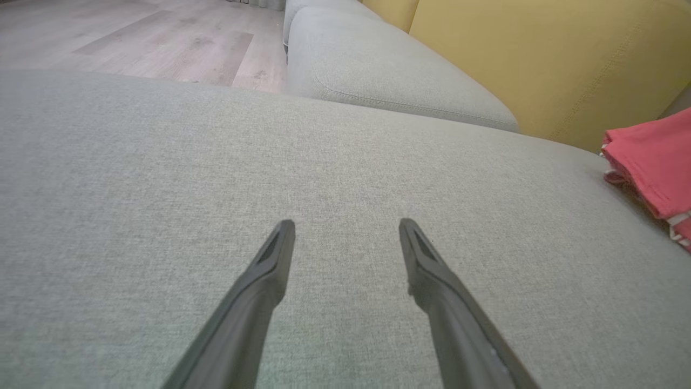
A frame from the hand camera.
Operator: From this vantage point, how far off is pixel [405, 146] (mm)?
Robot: 284 mm
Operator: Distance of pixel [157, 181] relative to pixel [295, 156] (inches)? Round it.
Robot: 4 in
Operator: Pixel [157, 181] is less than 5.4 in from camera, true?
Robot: no
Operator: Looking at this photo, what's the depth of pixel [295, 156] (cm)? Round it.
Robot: 23 cm
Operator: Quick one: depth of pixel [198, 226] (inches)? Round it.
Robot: 6 in
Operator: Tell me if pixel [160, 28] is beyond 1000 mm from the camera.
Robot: yes
